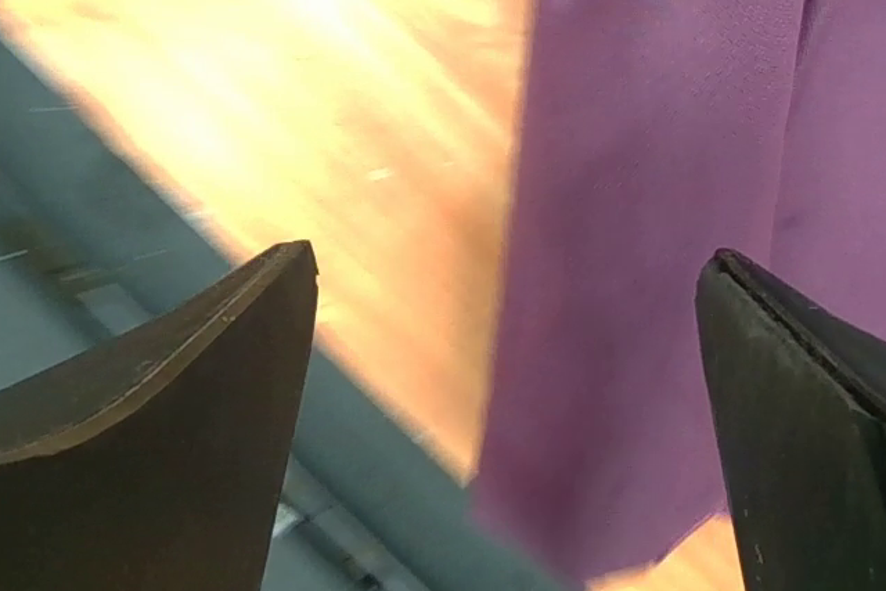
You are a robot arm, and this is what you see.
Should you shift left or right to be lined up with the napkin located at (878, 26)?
Right!
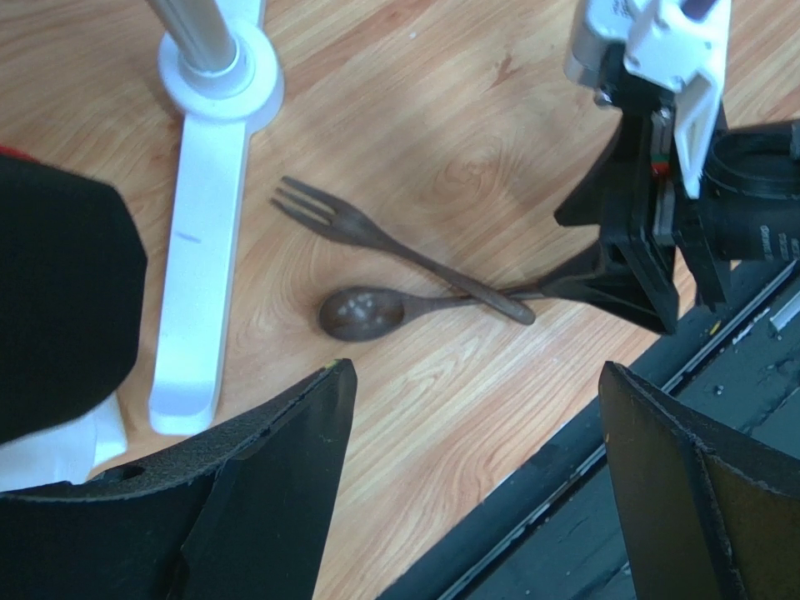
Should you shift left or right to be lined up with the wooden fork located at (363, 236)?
Left!
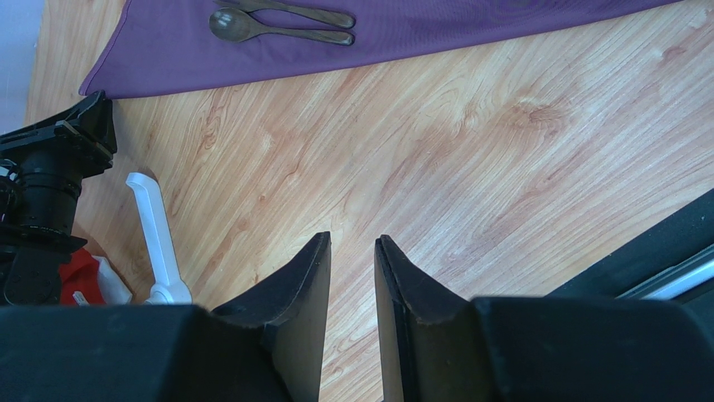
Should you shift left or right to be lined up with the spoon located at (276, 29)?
Left!
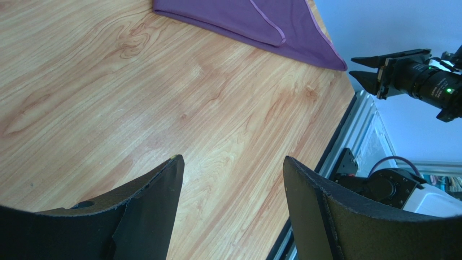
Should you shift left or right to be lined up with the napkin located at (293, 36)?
Right!
